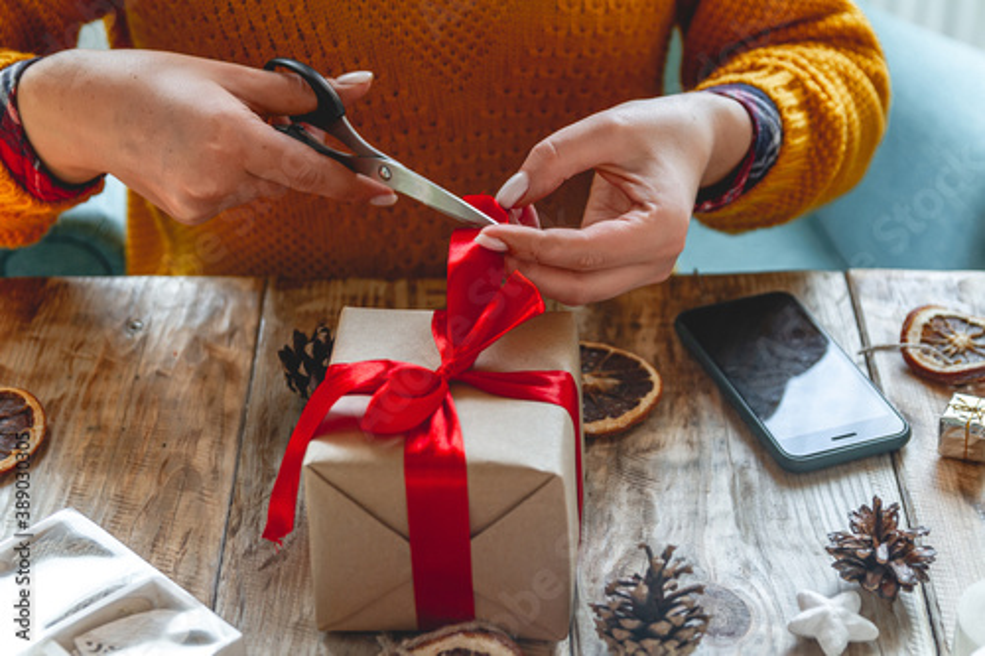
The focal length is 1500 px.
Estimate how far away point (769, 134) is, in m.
0.73
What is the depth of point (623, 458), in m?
0.66
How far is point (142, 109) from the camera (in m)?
0.64
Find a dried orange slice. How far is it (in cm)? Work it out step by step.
Pixel: (459, 643)
Opposite edges: (385, 653), (515, 643)
Span in the image = √((515 − 385)² + (653 − 643)²) = 130 px
Real span ≈ 5.0 cm
Distance from the camera = focal length × real span / span in the image = 1500 × 5.0 / 130 = 57.7 cm
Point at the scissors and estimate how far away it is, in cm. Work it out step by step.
Pixel: (365, 150)
Opposite edges: (264, 67), (483, 225)
Span in the image = √((483 − 264)² + (225 − 67)²) = 270 px
Real span ≈ 11.6 cm
Distance from the camera = focal length × real span / span in the image = 1500 × 11.6 / 270 = 64.4 cm
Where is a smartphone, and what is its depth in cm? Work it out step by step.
Pixel: (790, 381)
Opposite edges: (694, 308), (885, 452)
Span in the image = √((885 − 694)² + (452 − 308)²) = 239 px
Real span ≈ 11.1 cm
Distance from the camera = focal length × real span / span in the image = 1500 × 11.1 / 239 = 69.7 cm
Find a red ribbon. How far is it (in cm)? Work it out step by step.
Pixel: (434, 422)
Opposite edges: (418, 627), (505, 213)
Span in the image = √((505 − 418)² + (627 − 213)²) = 423 px
Real span ≈ 16.4 cm
Distance from the camera = focal length × real span / span in the image = 1500 × 16.4 / 423 = 58.2 cm
